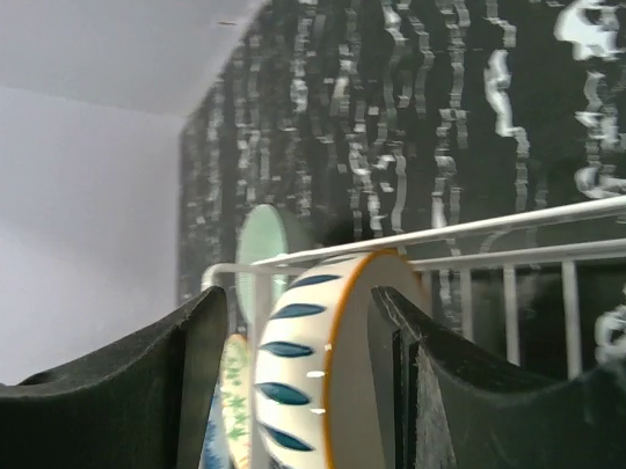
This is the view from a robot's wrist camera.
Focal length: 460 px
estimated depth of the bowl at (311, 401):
15.8 cm
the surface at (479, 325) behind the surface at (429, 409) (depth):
17.6 cm
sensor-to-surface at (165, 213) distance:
97.7 cm
